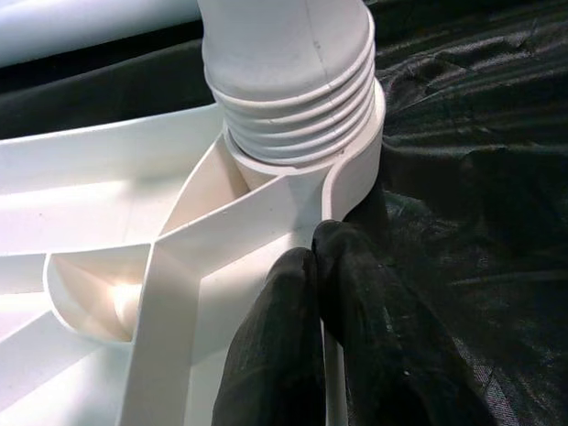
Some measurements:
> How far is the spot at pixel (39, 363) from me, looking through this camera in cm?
16.1
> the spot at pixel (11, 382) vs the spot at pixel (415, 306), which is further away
spot at pixel (11, 382)
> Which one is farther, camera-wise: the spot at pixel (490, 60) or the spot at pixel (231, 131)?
spot at pixel (490, 60)
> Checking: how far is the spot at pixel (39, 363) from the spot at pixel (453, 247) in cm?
17.9
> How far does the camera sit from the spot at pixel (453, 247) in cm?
14.3
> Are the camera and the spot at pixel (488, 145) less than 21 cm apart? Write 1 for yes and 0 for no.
1
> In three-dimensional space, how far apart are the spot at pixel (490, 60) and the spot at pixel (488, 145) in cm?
5.7
